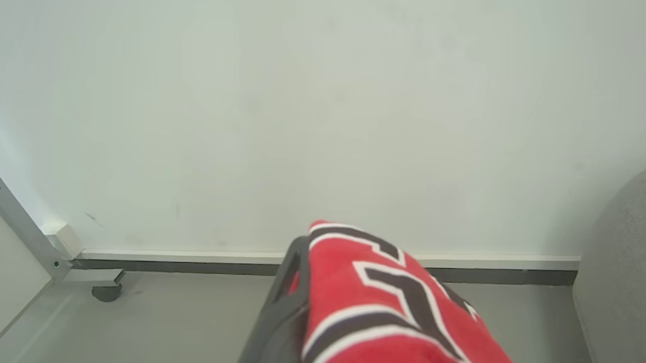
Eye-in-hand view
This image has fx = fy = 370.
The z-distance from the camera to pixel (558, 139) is 55.5cm.
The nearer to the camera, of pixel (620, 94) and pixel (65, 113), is pixel (620, 94).
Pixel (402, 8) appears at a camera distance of 53.5cm.
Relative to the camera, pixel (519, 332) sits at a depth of 59.6cm.
